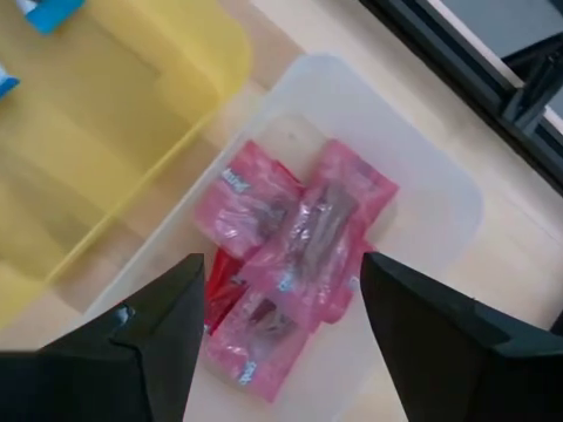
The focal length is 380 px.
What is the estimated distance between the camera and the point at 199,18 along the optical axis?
9.25 inches

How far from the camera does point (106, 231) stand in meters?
0.23

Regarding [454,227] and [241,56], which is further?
[454,227]

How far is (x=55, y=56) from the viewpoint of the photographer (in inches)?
8.63

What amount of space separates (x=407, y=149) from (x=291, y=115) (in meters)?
0.08

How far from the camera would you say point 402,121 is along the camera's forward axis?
0.838 feet

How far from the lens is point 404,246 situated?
0.868ft

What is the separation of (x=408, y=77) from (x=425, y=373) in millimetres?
232

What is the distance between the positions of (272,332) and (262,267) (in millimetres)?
47

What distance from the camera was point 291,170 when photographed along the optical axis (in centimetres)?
24.9

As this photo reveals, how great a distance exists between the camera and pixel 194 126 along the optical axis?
237 millimetres

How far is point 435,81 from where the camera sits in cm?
27.1

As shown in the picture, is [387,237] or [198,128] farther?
[387,237]

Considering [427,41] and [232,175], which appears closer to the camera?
[232,175]

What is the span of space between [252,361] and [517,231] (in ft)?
0.68

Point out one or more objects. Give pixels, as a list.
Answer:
- clear bin [436, 186]

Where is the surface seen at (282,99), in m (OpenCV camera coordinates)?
(0.000, -0.072, 0.248)

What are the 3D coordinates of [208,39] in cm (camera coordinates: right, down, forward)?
(-4.6, -10.7, 23.5)
